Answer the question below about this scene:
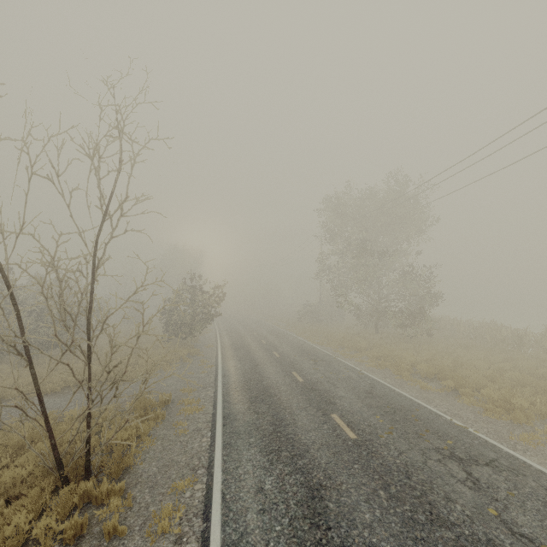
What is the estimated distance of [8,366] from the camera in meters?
16.4

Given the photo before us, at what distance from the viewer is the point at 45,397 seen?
1229cm

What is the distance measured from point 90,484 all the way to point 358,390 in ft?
30.0

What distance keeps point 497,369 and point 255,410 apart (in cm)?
1208

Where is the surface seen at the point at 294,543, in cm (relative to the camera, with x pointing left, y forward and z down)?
(-34, 440, 434)

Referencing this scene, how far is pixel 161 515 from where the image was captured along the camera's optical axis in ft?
17.3

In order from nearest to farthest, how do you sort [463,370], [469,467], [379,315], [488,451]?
[469,467], [488,451], [463,370], [379,315]

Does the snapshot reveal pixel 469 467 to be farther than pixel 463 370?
No

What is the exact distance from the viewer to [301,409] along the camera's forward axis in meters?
9.32

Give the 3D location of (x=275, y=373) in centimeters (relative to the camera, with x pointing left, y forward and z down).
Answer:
(-11, 1370, 499)

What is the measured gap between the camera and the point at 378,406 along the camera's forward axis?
31.3 ft

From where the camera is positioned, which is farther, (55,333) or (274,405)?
(274,405)

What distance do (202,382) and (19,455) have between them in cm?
695

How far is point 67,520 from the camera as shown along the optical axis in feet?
17.2

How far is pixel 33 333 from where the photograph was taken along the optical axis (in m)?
17.7

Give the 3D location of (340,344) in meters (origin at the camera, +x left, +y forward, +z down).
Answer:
(-5.11, 20.84, 5.44)

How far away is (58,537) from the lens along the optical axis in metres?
4.63

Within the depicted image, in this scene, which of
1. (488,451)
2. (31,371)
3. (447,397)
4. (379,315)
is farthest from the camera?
(379,315)

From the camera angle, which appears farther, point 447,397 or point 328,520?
point 447,397

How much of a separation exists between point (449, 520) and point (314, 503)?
2318 millimetres

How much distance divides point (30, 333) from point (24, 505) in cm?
1672

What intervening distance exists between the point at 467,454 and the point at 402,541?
3589 mm
